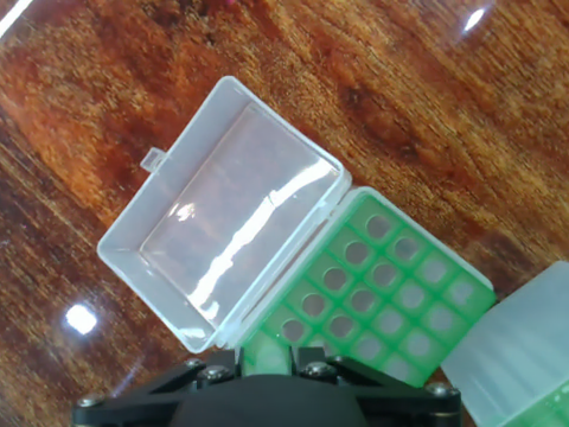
Q: Give the 3D distance separating point 260,234 and point 456,31.
A: Somewhere around 200 millimetres.
Q: Depth estimate for point 507,159, please.
A: It's about 389 millimetres away.
Q: Could you estimate how far point 427,48 is from the camera?
A: The depth is 379 millimetres.
Q: Which would the camera see as farther away: point 537,322 or point 396,215?
A: I think point 537,322.
Q: Compute the depth of point 42,250 in camera coordinates.
A: Around 393 millimetres.
Q: For this image, is point 260,234 less than 800 millimetres away from the camera? Answer yes or no.
A: Yes
